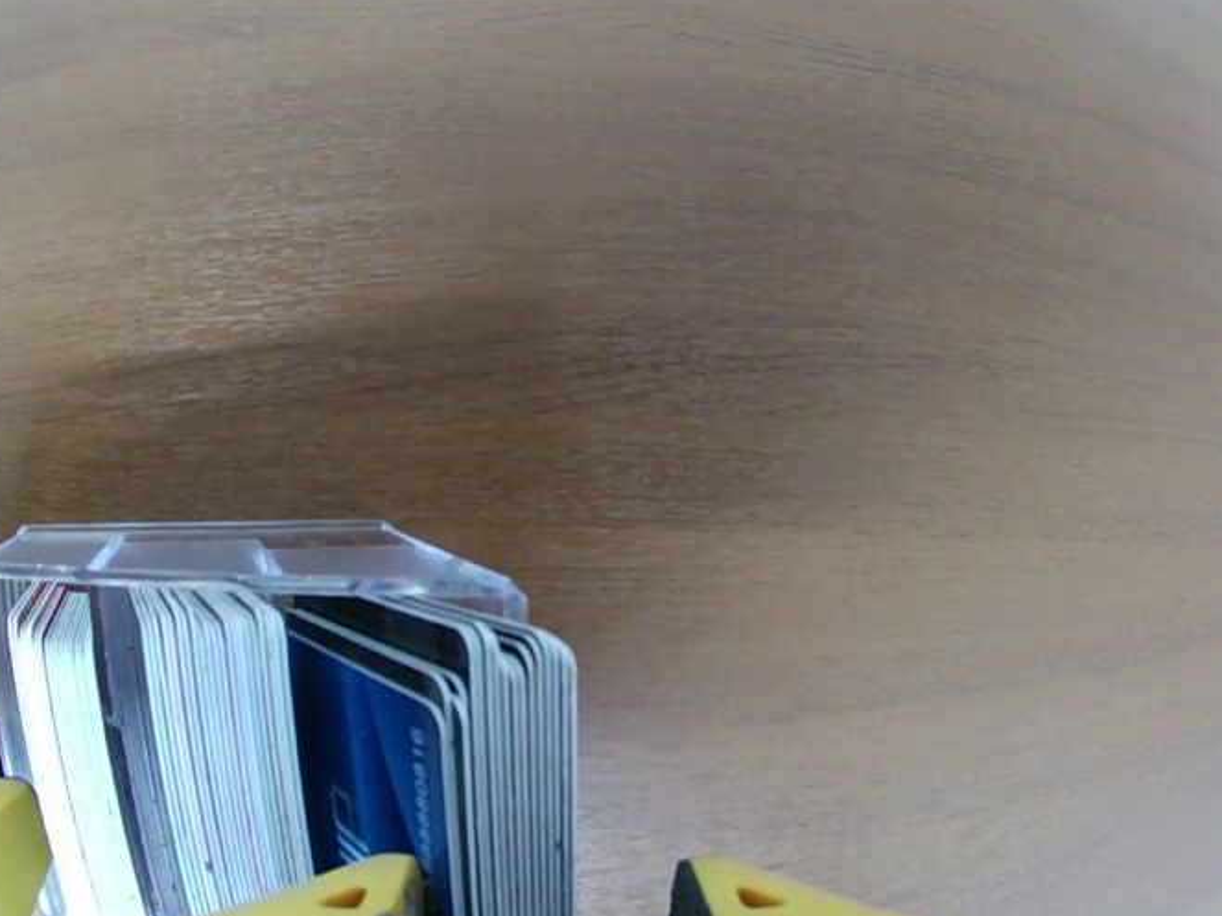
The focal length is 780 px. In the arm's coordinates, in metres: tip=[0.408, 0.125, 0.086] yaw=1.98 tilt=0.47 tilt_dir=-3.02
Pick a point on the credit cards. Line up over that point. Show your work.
Credit cards: at (207, 736)
Going straight down, the gripper lands at: (594, 852)
Offset right in the picture ≈ -0.054 m
Offset up in the picture ≈ 0.011 m
Picture right, in the arm's axes = (cos(yaw), sin(yaw)) = (cos(1.98), sin(1.98)) = (-0.398, 0.917)
Picture up, in the arm's axes = (-sin(yaw), cos(yaw)) = (-0.917, -0.398)
Move = offset right · picture right + offset up · picture up = -0.054 · (-0.398, 0.917) + 0.011 · (-0.917, -0.398) = (0.011, -0.054) m
Goal = tip + move = (0.408, 0.125) + (0.011, -0.054) = (0.419, 0.071) m
Distance to move = √(0.011² + (-0.054)²) = 0.055 m
Lined up already (within 0.02 m)? 0.055 ≥ 0.02, so no
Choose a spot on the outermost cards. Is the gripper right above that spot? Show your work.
Outermost cards: at (518, 756)
Going straight down, the gripper lands at: (594, 852)
Offset right in the picture ≈ -0.010 m
Offset up in the picture ≈ 0.015 m
Picture right, in the arm's axes = (cos(yaw), sin(yaw)) = (cos(1.98), sin(1.98)) = (-0.398, 0.917)
Picture up, in the arm's axes = (-sin(yaw), cos(yaw)) = (-0.917, -0.398)
Move = offset right · picture right + offset up · picture up = -0.010 · (-0.398, 0.917) + 0.015 · (-0.917, -0.398) = (-0.010, -0.015) m
Goal = tip + move = (0.408, 0.125) + (-0.010, -0.015) = (0.398, 0.110) m
Distance to move = √((-0.010)² + (-0.015)²) = 0.018 m
Lined up (within 0.02 m)? 0.018 < 0.02, so yes
